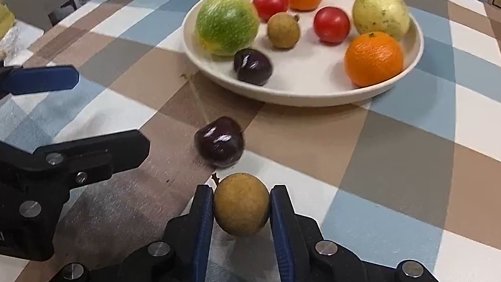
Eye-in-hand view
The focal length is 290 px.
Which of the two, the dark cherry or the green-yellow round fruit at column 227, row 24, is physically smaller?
dark cherry
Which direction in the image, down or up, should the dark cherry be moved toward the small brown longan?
down
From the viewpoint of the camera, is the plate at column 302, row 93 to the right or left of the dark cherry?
right
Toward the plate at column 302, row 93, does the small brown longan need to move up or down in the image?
up
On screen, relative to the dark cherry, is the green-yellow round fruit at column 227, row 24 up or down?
up
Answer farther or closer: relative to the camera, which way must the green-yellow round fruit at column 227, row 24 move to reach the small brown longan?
closer
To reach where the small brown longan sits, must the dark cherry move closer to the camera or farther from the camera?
closer
